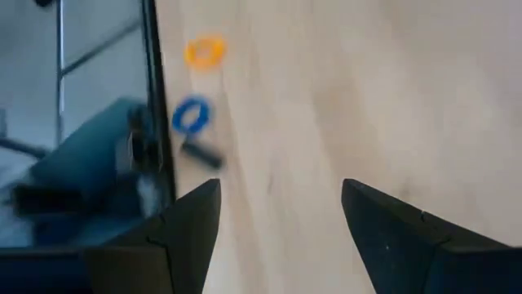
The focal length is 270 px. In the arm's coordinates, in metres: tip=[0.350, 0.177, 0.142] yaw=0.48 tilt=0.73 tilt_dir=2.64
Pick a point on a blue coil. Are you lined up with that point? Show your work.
Blue coil: pixel (192, 116)
Where the gripper would land if lowered vertically: (345, 200)
Error right in the image: about -0.180 m
Error up in the image: about 0.106 m
Image right, in the arm's axes = (cos(yaw), sin(yaw)) = (cos(0.48), sin(0.48)) = (0.887, 0.462)
Image up, in the arm's axes = (-sin(yaw), cos(yaw)) = (-0.462, 0.887)
Move = error right * image right + error up * image up = -0.180 * (0.887, 0.462) + 0.106 * (-0.462, 0.887) = (-0.209, 0.011) m
New position = tip + move = (0.350, 0.177) + (-0.209, 0.011) = (0.141, 0.188) m
Distance to move = sqrt((-0.209)^2 + 0.011^2) = 0.209 m
Lined up (within 0.02 m)? 0.209 >= 0.02, so no
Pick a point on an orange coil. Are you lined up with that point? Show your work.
Orange coil: pixel (204, 51)
Where the gripper would land if lowered vertically: (345, 200)
Error right in the image: about -0.166 m
Error up in the image: about 0.194 m
Image right, in the arm's axes = (cos(yaw), sin(yaw)) = (cos(0.48), sin(0.48)) = (0.887, 0.462)
Image up, in the arm's axes = (-sin(yaw), cos(yaw)) = (-0.462, 0.887)
Move = error right * image right + error up * image up = -0.166 * (0.887, 0.462) + 0.194 * (-0.462, 0.887) = (-0.237, 0.095) m
New position = tip + move = (0.350, 0.177) + (-0.237, 0.095) = (0.113, 0.272) m
Distance to move = sqrt((-0.237)^2 + 0.095^2) = 0.255 m
Lined up (within 0.02 m)? 0.255 >= 0.02, so no
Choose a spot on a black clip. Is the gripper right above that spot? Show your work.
Black clip: pixel (200, 153)
Where the gripper would land if lowered vertically: (345, 200)
Error right in the image: about -0.156 m
Error up in the image: about 0.053 m
Image right, in the arm's axes = (cos(yaw), sin(yaw)) = (cos(0.48), sin(0.48)) = (0.887, 0.462)
Image up, in the arm's axes = (-sin(yaw), cos(yaw)) = (-0.462, 0.887)
Move = error right * image right + error up * image up = -0.156 * (0.887, 0.462) + 0.053 * (-0.462, 0.887) = (-0.163, -0.025) m
New position = tip + move = (0.350, 0.177) + (-0.163, -0.025) = (0.187, 0.152) m
Distance to move = sqrt((-0.163)^2 + (-0.025)^2) = 0.165 m
Lined up (within 0.02 m)? 0.165 >= 0.02, so no
